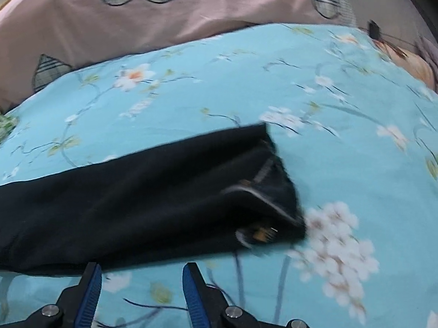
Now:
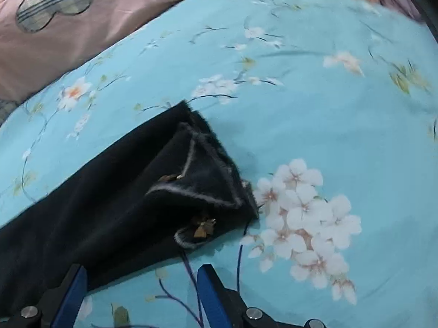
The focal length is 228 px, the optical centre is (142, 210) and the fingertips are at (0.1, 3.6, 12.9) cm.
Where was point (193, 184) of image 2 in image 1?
[270, 194]
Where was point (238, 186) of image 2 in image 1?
[299, 208]
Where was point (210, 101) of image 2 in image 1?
[278, 129]
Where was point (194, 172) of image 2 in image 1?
[267, 185]
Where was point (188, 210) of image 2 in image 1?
[253, 215]
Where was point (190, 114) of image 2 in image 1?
[267, 136]
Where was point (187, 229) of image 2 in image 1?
[247, 231]
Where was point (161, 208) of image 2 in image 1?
[233, 207]
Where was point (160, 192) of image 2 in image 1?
[241, 191]
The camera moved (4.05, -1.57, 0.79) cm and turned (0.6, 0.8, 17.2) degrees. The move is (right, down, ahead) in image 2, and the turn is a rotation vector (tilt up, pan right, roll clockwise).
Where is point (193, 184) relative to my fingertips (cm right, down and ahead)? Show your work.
In image 1: (270, 194)
Lens distortion: too large to triangulate
Depth by eye ≈ 11.4 cm
Right of the camera = (x - centre x) · depth / focal length = (193 - 142) · 11.4 / 228 = 2.5 cm
Down from the camera = (y - centre y) · depth / focal length = (184 - 210) · 11.4 / 228 = -1.3 cm
From the fingertips = (right, down, depth) - fingertips = (2.5, -1.3, 11.4) - (0.1, 3.6, 12.9) = (2.4, -4.9, -1.5) cm
Would closing now pinch that exact spot? no
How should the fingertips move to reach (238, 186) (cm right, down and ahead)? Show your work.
In image 1: (299, 208)
Lens distortion: too large to triangulate
Depth by eye ≈ 10.9 cm
Right of the camera ≈ 5.0 cm
Down from the camera ≈ -1.2 cm
From the fingertips = (right, down, depth) - fingertips = (5.0, -1.2, 10.9) - (0.1, 3.6, 12.9) = (4.9, -4.8, -2.0) cm
Would closing now pinch that exact spot? no
